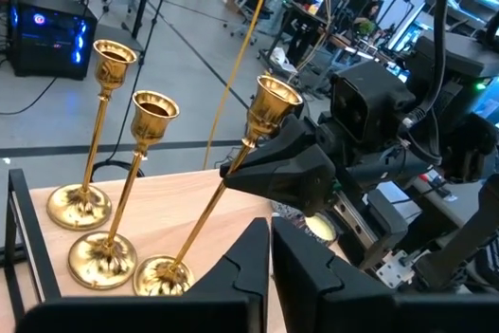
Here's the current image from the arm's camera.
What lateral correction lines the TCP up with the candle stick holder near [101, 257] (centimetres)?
14.8 cm left
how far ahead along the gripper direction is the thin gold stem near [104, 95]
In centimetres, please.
roughly 18.1 cm
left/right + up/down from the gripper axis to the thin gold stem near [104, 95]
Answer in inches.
5.1 in left and 1.1 in up
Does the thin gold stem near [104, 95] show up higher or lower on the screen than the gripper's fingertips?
higher
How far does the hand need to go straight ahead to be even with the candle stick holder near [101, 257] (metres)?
roughly 0.163 m
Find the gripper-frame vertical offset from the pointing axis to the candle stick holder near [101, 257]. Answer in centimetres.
12.8 cm down
